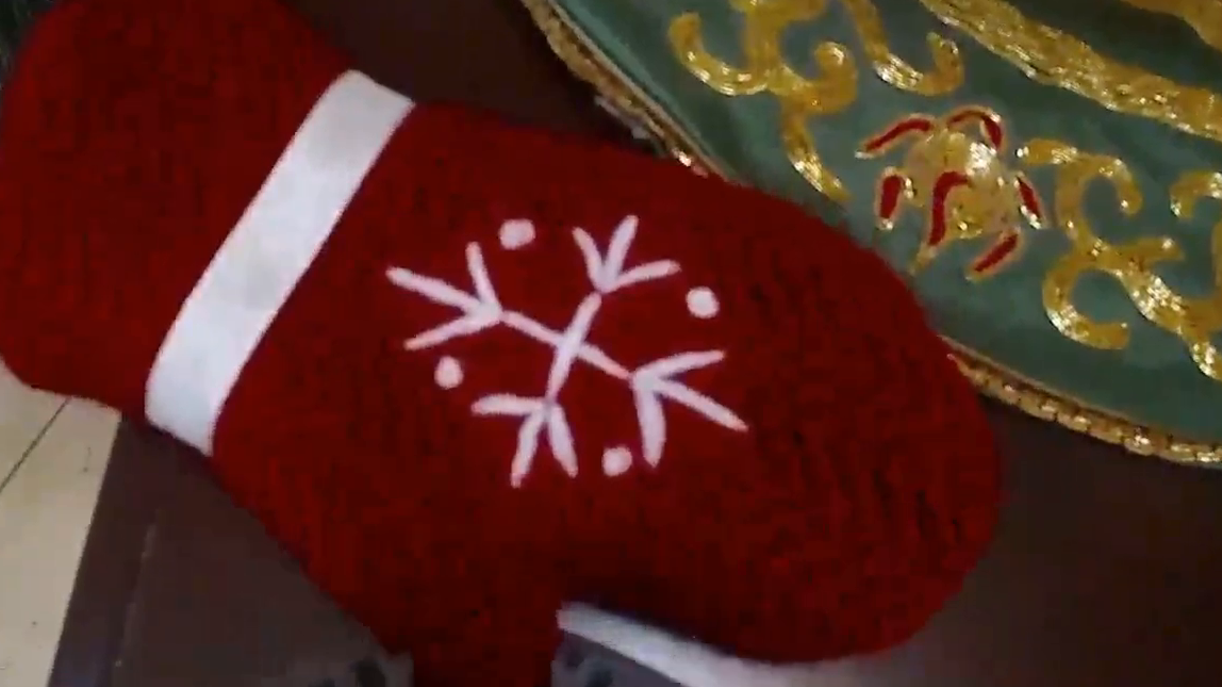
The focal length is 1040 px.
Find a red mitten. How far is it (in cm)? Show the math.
Location: (504, 374)
Edges: (367, 627), (569, 138)
Apparent size = sqrt((569 - 367)**2 + (627 - 138)**2) = 529 px
Physical size ~ 6.4 cm
Depth = focal length * physical size / apparent size = 1040 * 6.4 / 529 = 12.6 cm
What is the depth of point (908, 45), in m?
0.146
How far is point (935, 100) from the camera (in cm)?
14.2
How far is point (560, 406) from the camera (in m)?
0.118
